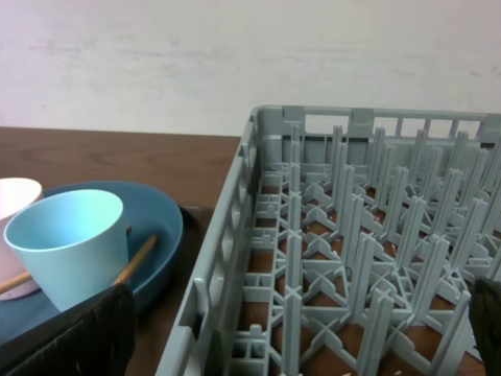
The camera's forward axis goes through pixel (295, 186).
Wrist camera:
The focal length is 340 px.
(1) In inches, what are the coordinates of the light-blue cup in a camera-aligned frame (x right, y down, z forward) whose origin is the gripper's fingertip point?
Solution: (-7.6, 0.2, 7.4)
